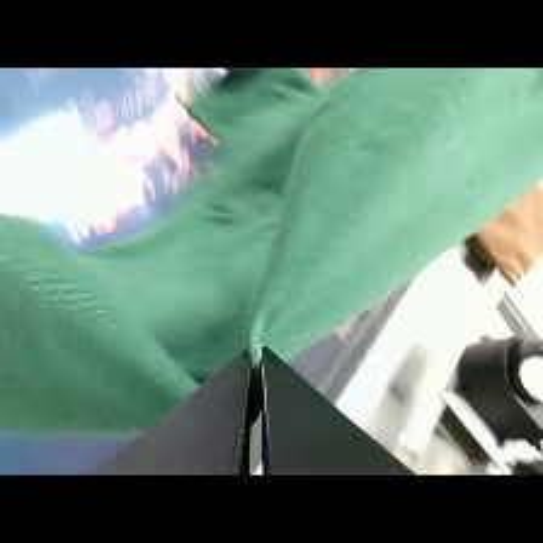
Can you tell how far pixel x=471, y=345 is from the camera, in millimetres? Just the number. 766
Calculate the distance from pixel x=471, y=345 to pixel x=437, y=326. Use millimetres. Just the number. 50
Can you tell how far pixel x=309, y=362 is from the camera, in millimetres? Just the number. 673
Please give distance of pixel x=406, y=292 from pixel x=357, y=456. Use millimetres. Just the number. 683
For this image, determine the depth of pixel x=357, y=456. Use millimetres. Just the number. 115
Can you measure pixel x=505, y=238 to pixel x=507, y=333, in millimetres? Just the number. 138
